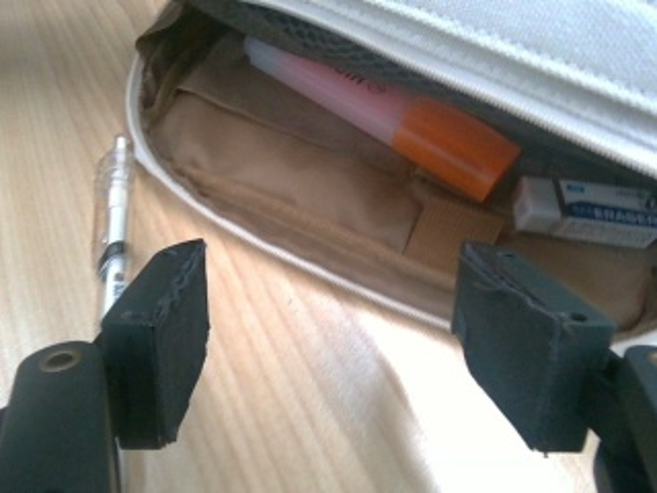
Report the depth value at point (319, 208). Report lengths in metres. 0.167 m.
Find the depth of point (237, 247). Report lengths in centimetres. 16.5 cm or so.
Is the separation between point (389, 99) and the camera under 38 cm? yes
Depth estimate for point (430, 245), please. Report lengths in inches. 6.2 in, roughly.
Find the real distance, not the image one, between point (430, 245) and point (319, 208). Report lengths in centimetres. Just about 4.2 cm.
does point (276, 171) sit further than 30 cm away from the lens no
